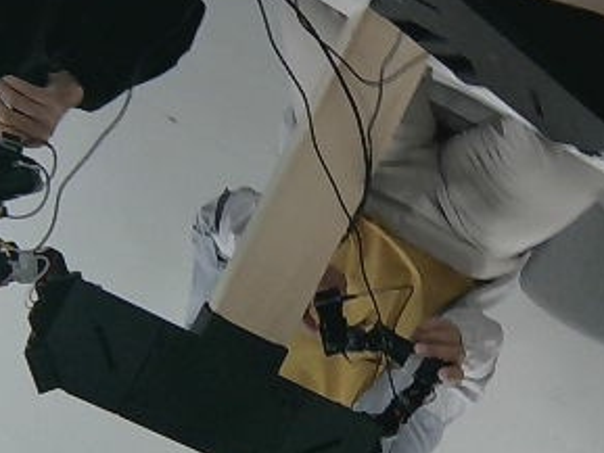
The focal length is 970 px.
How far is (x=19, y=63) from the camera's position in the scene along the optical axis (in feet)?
4.496

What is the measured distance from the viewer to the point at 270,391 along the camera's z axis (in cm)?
115.3

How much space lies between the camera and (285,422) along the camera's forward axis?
45.73 inches

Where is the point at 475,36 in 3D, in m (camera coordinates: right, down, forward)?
(0.110, -0.120, 0.616)

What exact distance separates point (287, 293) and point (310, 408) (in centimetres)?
14.7

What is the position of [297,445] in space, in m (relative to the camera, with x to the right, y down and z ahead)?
(-0.005, 0.265, 1.167)

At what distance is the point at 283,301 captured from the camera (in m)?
1.145

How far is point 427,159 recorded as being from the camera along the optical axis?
5.491ft

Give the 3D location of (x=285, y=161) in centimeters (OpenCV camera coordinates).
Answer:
(-1.8, -7.3, 111.7)

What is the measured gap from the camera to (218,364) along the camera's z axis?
113.6cm

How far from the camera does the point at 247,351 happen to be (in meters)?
1.144

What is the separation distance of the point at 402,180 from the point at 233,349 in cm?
61.6

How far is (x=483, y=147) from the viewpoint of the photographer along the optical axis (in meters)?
1.537

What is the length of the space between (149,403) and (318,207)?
11.65 inches

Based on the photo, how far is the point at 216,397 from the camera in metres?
1.135
